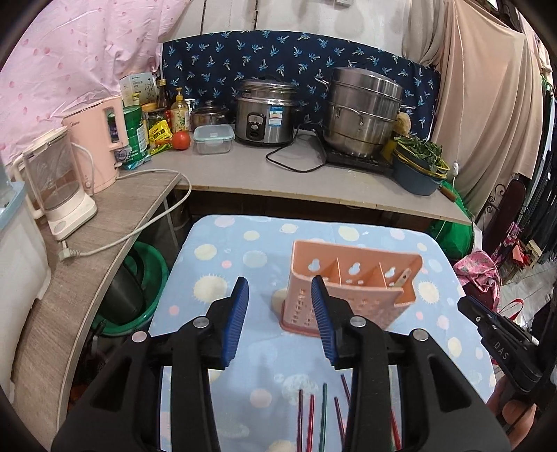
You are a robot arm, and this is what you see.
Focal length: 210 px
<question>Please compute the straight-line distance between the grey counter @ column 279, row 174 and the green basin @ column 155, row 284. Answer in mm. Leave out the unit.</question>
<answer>525</answer>
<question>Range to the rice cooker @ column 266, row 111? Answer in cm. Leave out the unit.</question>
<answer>68.5</answer>
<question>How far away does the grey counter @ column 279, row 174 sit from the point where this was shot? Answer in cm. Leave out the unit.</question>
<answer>63.1</answer>
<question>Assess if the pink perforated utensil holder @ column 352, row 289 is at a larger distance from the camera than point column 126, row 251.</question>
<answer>Nope.</answer>
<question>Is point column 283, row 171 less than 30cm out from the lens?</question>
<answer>Nope.</answer>
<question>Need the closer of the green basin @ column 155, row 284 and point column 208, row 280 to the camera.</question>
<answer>point column 208, row 280</answer>
